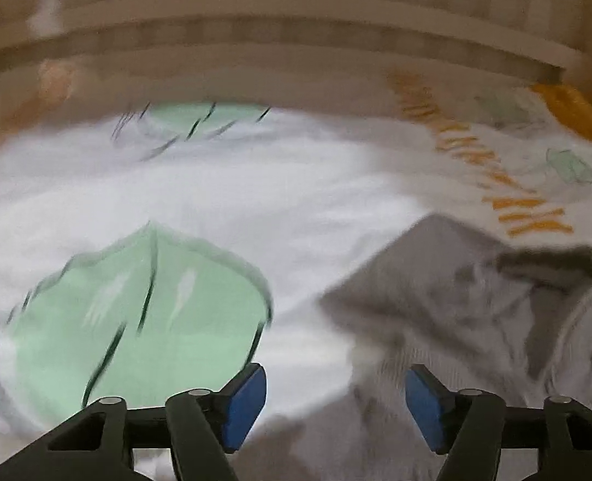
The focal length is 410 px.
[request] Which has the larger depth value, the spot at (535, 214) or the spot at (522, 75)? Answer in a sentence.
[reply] My answer is the spot at (522, 75).
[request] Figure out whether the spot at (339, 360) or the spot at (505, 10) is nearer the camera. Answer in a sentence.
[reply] The spot at (339, 360) is closest.
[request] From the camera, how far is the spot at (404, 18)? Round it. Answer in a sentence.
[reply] The camera is 33 in from the spot at (404, 18).
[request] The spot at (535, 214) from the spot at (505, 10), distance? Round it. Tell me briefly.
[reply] Approximately 30 in.
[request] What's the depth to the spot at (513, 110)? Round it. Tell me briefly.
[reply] 31 in or so.
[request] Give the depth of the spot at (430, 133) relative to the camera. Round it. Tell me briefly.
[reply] Roughly 25 in from the viewpoint.
